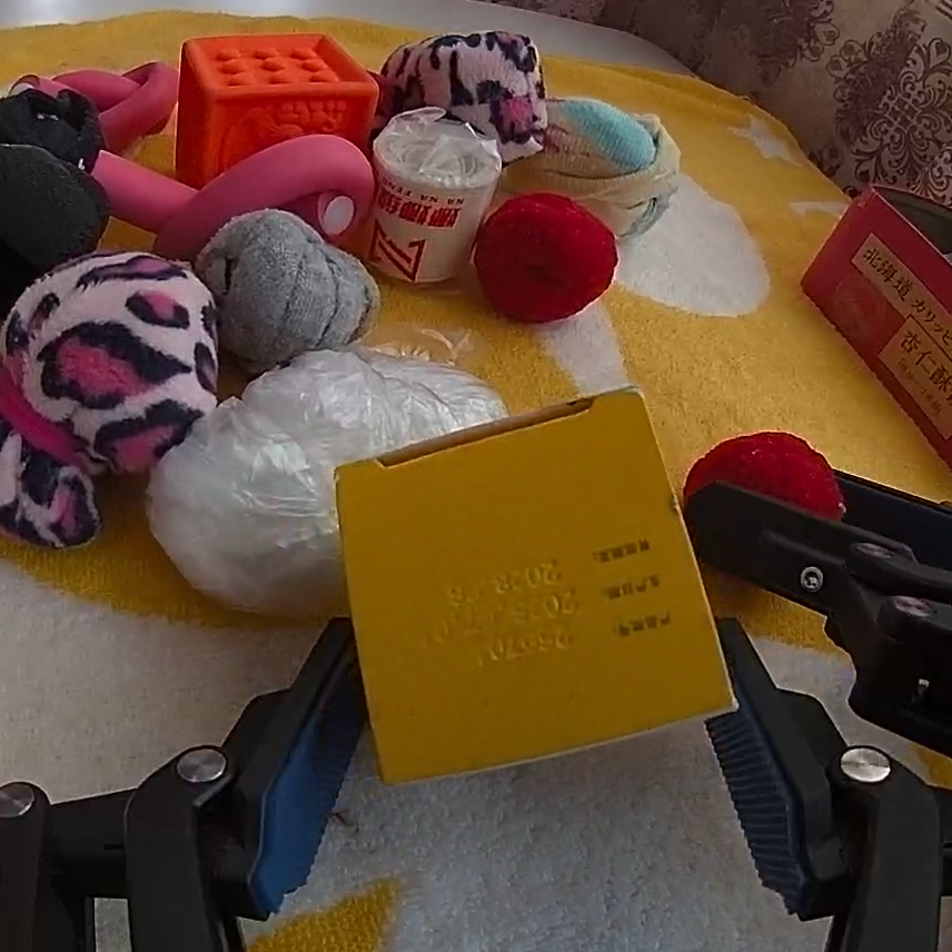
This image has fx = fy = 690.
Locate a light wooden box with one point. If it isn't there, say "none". none
Point to a small yellow box. If it isn't there, say "none". 524,584
